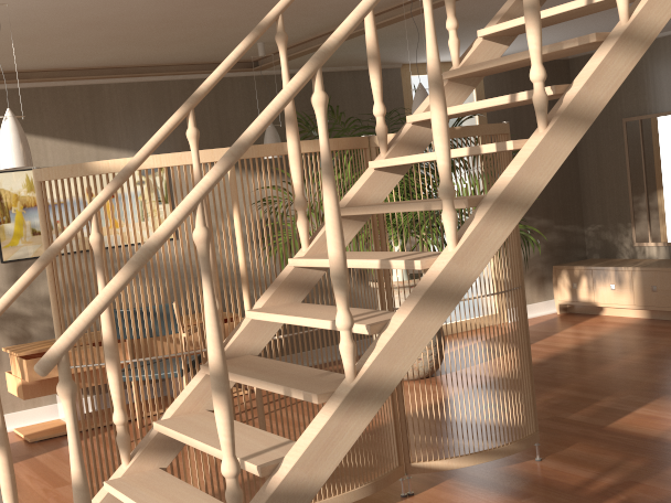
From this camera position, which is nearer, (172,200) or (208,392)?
(208,392)

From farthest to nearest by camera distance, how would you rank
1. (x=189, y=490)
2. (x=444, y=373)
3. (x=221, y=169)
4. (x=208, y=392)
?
(x=444, y=373), (x=208, y=392), (x=189, y=490), (x=221, y=169)

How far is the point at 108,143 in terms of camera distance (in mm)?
7125

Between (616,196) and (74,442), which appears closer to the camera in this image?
(74,442)

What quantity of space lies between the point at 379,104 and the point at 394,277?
3.13 metres

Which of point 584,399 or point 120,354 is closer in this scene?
point 584,399

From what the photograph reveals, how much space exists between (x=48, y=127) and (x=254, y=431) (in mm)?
4361

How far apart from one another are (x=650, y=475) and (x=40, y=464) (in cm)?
343

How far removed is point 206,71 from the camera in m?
7.41

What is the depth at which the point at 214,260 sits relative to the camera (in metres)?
3.64

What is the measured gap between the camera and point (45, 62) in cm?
648

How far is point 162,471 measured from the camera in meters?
3.46

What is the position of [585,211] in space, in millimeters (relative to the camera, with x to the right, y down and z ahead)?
(2404, -385, 9562)

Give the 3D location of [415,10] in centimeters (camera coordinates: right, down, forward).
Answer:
(47, -141, 580)

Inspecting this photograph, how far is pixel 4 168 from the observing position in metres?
4.16

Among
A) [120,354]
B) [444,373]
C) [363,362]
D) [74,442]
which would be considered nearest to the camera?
[74,442]

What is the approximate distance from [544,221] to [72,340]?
7.41 meters

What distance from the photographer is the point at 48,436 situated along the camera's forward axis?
249 inches

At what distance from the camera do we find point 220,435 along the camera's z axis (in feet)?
8.72

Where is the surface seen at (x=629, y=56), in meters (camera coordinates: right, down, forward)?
(1.01, -0.67, 3.43)

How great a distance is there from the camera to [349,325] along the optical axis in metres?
2.85

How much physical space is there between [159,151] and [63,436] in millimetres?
2239

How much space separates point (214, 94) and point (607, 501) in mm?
4606
